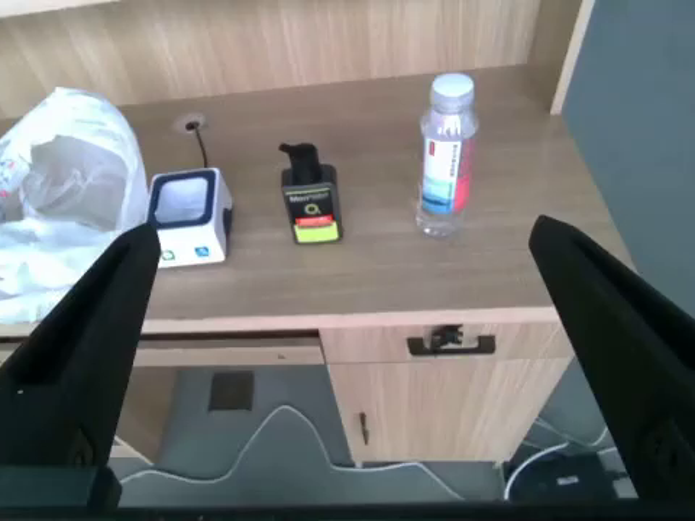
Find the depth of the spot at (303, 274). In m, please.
0.583 meters
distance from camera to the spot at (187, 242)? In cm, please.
56.5 centimeters
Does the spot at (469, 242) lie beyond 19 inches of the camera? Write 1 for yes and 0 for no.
1
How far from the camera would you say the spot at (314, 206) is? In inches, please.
21.7 inches
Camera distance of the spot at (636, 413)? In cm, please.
8.6 centimeters
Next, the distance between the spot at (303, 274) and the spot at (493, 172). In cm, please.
30.1 centimeters
